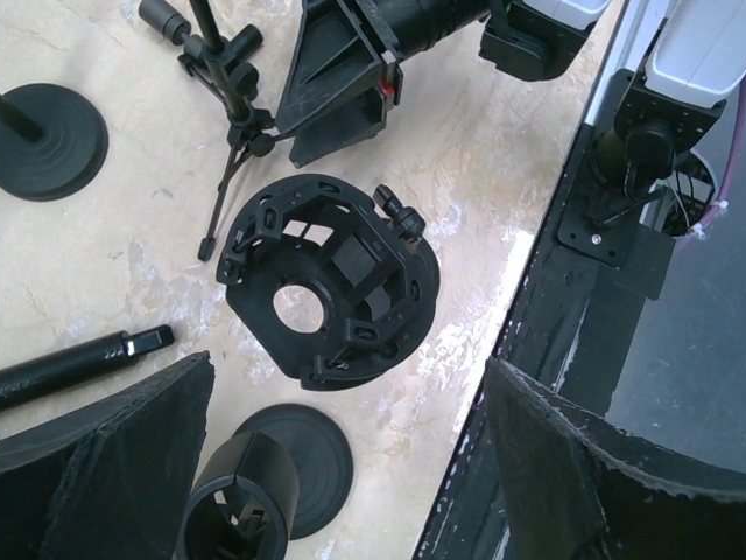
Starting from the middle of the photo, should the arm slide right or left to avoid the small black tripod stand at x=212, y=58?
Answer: Right.
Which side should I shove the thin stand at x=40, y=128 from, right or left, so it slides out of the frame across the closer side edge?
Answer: Right.
